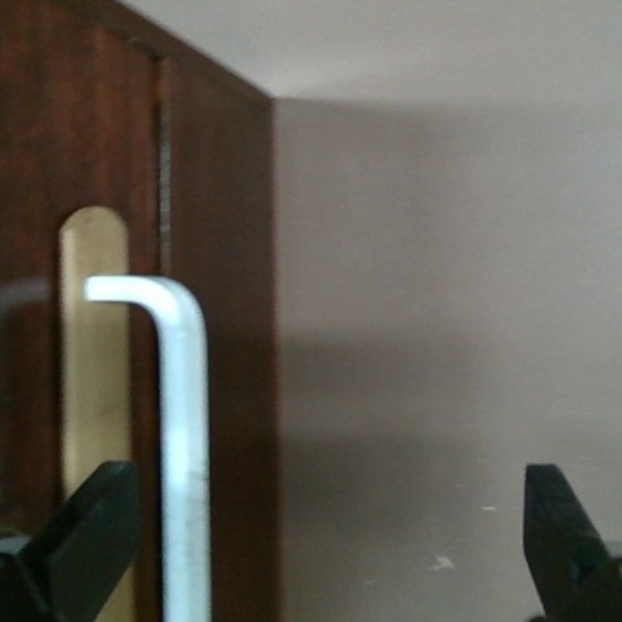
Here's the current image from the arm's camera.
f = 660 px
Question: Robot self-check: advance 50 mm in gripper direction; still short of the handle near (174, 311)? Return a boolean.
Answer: false

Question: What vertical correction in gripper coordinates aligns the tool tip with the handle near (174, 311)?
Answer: 44 mm up

